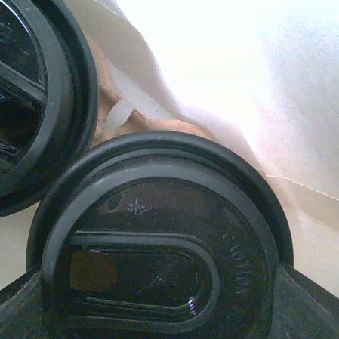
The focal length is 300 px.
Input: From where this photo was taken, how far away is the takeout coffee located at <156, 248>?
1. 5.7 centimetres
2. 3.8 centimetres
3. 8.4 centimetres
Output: 3
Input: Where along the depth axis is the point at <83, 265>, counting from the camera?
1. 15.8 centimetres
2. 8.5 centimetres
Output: 2
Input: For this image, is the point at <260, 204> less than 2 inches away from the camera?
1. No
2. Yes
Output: 1
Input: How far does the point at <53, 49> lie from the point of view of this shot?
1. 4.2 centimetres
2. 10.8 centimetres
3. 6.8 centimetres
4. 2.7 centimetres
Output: 2
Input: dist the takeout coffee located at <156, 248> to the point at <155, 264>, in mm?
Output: 6 millimetres.
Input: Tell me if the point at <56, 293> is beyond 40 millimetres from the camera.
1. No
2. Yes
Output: 2
